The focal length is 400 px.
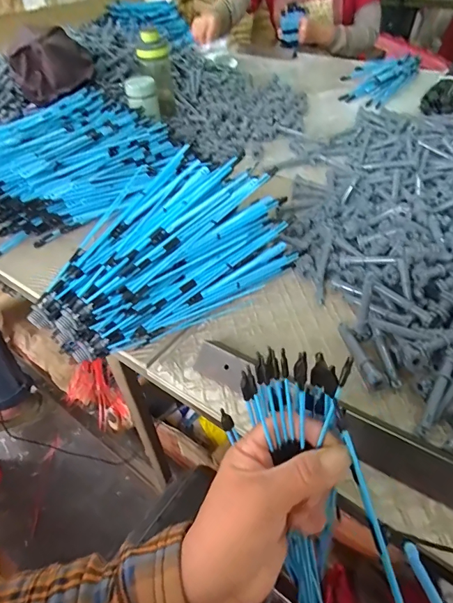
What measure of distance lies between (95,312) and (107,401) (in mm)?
803

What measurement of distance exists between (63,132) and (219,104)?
37.5cm

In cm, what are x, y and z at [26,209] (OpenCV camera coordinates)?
(-30.9, -14.3, 61.3)

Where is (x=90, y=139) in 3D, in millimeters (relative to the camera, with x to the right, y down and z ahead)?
(-239, -284, 694)

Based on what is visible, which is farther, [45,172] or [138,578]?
[45,172]

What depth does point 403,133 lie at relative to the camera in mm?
751

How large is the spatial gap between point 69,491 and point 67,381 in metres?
0.315

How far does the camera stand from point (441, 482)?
340 millimetres

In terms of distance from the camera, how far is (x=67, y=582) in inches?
10.21

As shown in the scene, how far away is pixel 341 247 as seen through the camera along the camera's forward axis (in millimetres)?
554

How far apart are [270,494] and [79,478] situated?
1099 millimetres

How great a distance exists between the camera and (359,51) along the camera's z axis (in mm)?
1422

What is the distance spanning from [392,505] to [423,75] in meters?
1.177

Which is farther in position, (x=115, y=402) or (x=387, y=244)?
(x=115, y=402)

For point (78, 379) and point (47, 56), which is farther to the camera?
point (78, 379)

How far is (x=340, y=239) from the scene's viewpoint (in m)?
0.559

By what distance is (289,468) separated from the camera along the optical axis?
236mm

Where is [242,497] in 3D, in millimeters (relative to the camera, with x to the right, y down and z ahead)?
(10, 115, 232)

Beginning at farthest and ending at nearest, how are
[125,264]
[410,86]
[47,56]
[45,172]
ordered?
1. [410,86]
2. [47,56]
3. [45,172]
4. [125,264]

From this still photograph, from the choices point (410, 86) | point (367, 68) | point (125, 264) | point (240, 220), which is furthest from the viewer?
point (410, 86)

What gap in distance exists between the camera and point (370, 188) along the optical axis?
656 mm

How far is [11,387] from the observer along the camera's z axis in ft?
3.594

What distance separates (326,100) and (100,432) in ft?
3.476
